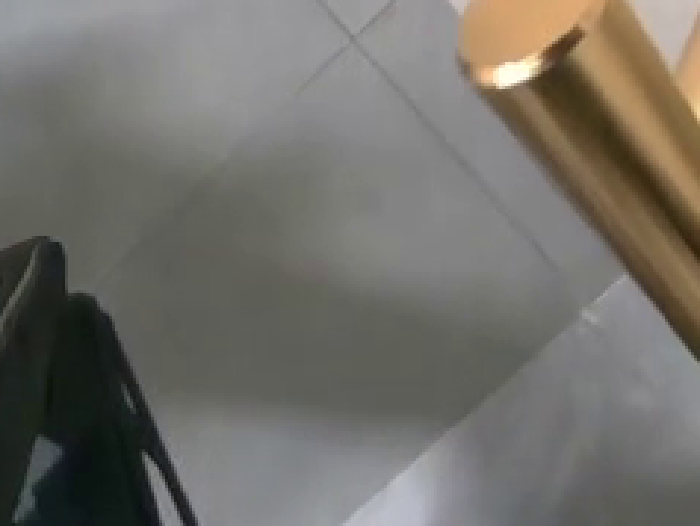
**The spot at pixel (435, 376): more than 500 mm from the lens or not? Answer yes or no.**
Yes

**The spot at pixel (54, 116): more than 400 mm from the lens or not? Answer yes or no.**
Yes

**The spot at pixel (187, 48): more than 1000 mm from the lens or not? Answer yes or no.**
No

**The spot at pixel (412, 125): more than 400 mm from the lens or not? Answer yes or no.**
Yes

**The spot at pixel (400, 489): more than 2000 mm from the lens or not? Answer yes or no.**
No

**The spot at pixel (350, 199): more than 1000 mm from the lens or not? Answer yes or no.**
No

